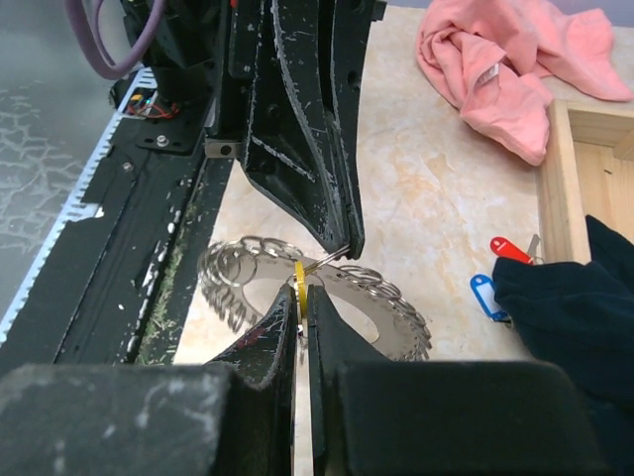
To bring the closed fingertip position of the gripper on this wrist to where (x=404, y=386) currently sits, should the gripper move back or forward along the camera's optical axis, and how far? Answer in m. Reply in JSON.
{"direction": "back", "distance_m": 0.116}

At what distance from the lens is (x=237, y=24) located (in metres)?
0.168

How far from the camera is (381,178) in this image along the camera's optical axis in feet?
1.489

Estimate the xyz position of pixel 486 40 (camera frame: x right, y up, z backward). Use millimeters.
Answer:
(228, 269, -514)

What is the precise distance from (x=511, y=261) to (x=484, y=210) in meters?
0.073

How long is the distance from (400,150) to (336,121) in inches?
12.66

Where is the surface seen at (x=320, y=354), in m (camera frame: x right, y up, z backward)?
(0.001, -0.024, -0.084)

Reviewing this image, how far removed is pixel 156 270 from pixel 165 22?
227 millimetres

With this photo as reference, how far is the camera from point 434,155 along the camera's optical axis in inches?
18.56

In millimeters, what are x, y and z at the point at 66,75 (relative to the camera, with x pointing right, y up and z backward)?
(-341, 225, -523)

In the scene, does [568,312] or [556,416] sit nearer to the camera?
[556,416]

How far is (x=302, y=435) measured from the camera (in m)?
0.092

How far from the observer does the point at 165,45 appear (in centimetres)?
29.7

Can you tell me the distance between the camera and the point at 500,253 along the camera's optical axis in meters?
0.405

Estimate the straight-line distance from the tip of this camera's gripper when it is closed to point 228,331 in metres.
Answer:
0.239

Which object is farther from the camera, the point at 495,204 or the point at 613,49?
the point at 613,49

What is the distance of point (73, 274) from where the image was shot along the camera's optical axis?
38.2cm

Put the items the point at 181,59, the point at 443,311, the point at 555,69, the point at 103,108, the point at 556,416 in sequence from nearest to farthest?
1. the point at 556,416
2. the point at 181,59
3. the point at 443,311
4. the point at 103,108
5. the point at 555,69

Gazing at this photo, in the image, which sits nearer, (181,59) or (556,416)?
(556,416)

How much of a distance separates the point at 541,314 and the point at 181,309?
32.6cm

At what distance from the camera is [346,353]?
0.273 feet

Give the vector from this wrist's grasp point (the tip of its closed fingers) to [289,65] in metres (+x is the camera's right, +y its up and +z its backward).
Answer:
(-0.008, 0.094, -0.014)

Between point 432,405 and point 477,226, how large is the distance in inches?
16.77

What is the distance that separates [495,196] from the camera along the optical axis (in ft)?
1.451

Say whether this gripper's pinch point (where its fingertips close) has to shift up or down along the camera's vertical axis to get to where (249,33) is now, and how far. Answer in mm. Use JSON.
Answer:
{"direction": "up", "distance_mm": 112}

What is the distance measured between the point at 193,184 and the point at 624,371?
43.3cm

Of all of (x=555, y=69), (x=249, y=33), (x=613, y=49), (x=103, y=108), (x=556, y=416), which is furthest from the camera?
(x=613, y=49)
